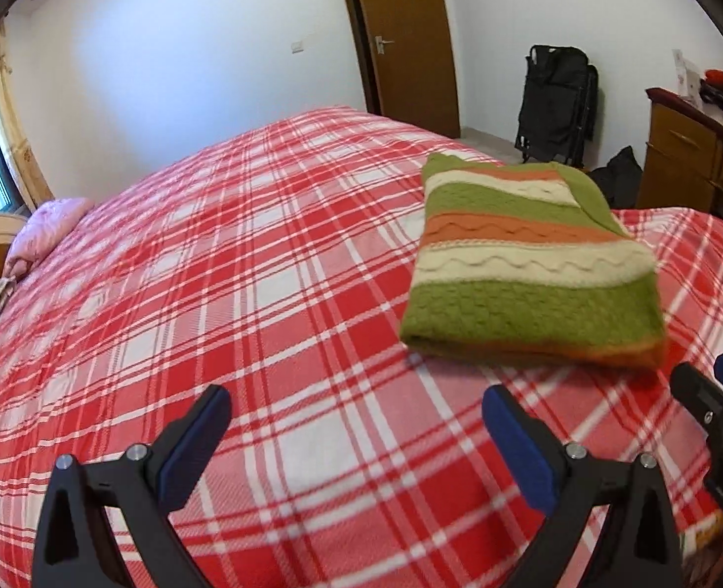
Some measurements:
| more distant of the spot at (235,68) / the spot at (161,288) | The spot at (235,68). |
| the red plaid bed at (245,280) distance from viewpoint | 12 inches. |
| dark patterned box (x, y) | Not in frame. |
